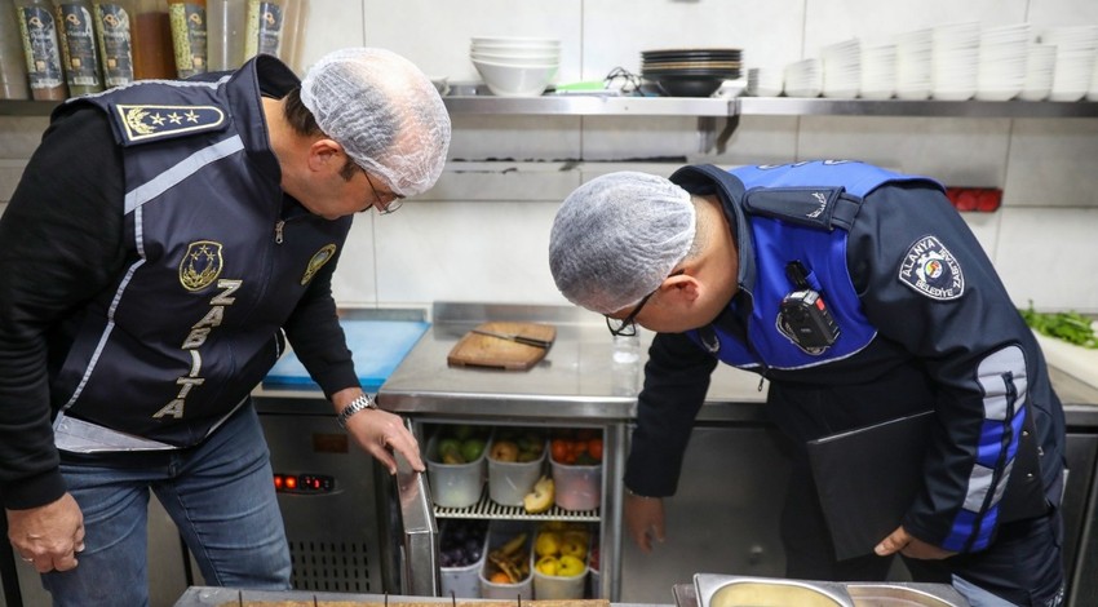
How long is the white bowl at (516, 58)? No need to be exact. Reply in plain English.
Somewhere around 0.2 meters.
What's the distance from my viewpoint to the white bowl at (516, 58)? No need to be exact. Reply in plain English.
Depth: 2.0 meters.
Which object lies further away from the lens, the black folder at (870, 479) or the black bowl at (689, 85)? Reply in plain English.
That would be the black bowl.
How long is the stacked white bowl at (516, 63) please? No need to be exact. Reply in plain English.
I'd guess 0.2 meters.
The kitchen knife at (516, 339) is how far from the camera? No need to be exact. Reply in plain English.
Its depth is about 2.2 meters.
